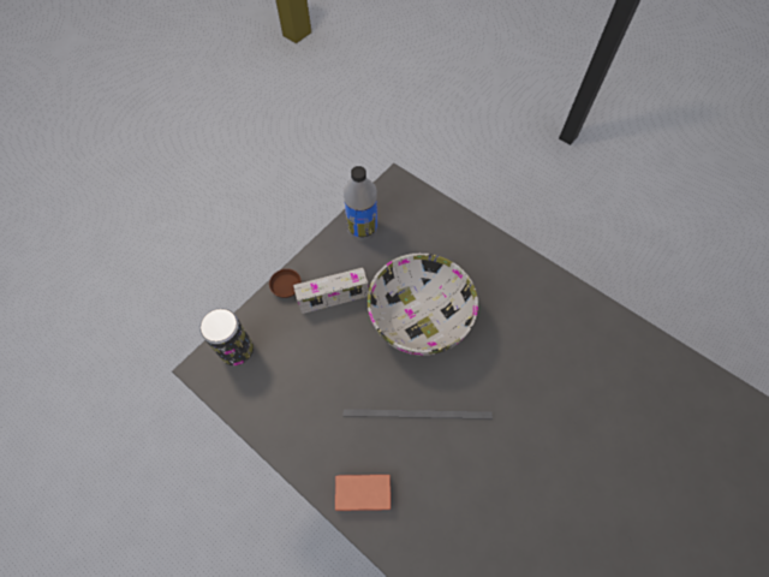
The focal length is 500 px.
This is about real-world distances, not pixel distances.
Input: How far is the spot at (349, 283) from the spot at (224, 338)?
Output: around 0.256 m
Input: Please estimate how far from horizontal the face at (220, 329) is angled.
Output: around 0°
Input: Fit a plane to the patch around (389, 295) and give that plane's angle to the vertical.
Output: around 42°
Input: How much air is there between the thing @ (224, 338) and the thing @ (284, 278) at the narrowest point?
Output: around 0.097 m
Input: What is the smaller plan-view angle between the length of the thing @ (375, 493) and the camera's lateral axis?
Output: around 1°
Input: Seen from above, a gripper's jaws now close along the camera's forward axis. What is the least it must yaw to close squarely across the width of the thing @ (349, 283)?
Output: around 16°
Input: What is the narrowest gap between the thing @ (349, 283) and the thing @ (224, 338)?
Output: around 0.110 m
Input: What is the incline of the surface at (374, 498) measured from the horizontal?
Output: around 0°
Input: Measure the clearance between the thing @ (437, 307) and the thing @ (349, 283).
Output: around 0.017 m
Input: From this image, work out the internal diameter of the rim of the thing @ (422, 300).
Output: around 0.197 m
